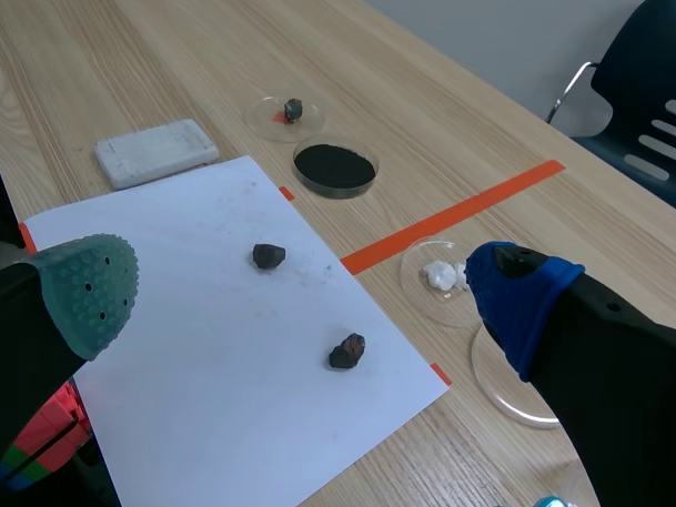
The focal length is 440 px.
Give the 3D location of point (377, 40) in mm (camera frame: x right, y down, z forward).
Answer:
(62, -330, 662)

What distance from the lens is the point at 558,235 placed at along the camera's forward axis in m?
0.436

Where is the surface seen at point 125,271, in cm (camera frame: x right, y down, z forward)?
(-5.3, 0.4, 10.8)

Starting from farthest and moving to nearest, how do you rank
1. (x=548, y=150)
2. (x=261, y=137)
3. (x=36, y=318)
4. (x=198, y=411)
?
(x=548, y=150) → (x=261, y=137) → (x=198, y=411) → (x=36, y=318)

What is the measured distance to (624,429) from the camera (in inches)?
2.84

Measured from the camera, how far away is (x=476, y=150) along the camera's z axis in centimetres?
51.2

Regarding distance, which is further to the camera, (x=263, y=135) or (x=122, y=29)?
(x=122, y=29)

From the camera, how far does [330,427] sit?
11.26 inches

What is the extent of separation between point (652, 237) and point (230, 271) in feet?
1.437

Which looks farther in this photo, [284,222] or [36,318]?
[284,222]

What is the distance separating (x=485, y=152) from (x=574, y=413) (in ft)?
1.547

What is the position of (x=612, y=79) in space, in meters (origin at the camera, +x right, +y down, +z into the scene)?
(0.639, -0.406, 0.982)

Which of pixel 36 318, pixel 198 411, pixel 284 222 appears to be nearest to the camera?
pixel 36 318

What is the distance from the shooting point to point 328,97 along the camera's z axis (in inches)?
21.22

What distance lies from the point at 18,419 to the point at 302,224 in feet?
1.053

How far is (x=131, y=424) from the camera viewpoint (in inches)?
10.66

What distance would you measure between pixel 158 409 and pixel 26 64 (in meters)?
0.453

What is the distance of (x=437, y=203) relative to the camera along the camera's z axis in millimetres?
441

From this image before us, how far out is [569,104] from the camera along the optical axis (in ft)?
3.774

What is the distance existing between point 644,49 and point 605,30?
125 mm

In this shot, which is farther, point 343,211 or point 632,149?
point 632,149

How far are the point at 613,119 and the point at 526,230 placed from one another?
843mm

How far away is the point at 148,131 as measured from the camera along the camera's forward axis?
0.428 meters
